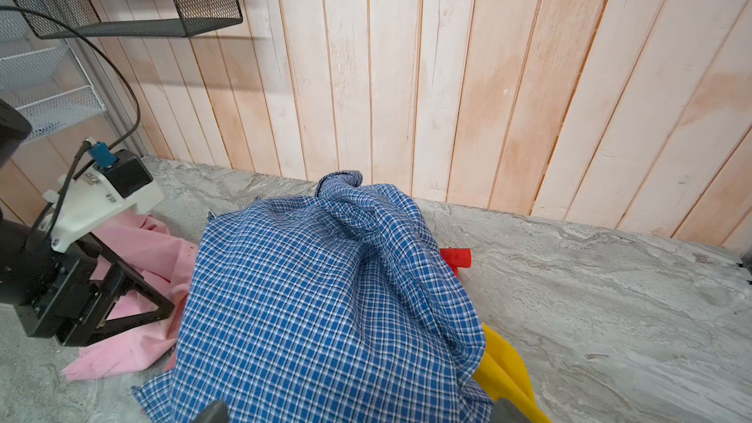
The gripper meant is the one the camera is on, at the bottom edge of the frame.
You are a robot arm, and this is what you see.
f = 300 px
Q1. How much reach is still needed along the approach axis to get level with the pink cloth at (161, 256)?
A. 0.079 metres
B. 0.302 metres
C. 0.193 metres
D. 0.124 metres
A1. B.

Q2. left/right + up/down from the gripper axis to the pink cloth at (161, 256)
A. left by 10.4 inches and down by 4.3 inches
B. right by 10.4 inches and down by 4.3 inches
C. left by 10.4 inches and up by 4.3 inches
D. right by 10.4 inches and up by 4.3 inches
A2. A.

